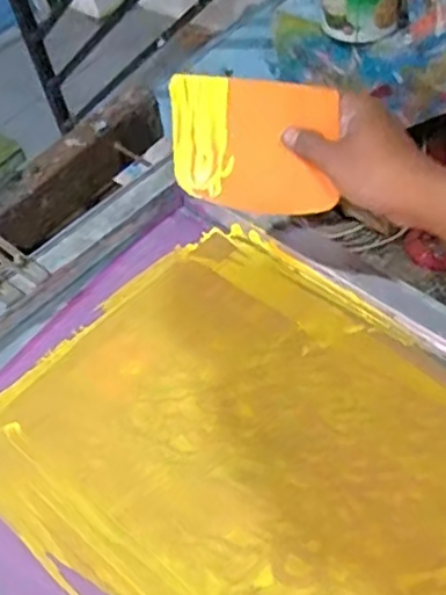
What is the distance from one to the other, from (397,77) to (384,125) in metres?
0.861

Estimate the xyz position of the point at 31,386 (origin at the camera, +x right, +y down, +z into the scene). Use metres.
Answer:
(-0.162, 0.079, 0.591)

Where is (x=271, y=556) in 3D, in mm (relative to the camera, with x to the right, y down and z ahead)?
(36, 194, 477)

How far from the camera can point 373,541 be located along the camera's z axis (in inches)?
18.90

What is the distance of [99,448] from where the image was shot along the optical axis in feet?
1.807

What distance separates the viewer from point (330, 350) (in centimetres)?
60.4

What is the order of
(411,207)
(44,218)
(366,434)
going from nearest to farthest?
1. (411,207)
2. (366,434)
3. (44,218)

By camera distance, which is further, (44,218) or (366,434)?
(44,218)

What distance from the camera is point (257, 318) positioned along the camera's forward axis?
62.4cm

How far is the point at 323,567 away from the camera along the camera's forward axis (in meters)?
0.470

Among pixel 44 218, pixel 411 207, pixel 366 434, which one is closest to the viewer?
pixel 411 207

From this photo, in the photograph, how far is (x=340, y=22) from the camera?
1.243 metres

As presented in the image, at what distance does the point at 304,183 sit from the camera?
0.537 metres

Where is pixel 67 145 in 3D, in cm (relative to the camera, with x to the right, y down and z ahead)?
(-17.1, -16.5, 82.4)

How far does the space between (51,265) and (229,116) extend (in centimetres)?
21.8

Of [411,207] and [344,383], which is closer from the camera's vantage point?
[411,207]

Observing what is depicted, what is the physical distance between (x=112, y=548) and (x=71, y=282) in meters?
0.262

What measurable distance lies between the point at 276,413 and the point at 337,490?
3.42 inches

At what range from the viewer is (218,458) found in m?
0.534

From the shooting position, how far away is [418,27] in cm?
118.9

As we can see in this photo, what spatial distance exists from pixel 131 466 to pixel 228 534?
0.100 m

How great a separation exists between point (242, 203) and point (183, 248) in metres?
0.126

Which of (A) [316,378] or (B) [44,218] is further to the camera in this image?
(B) [44,218]
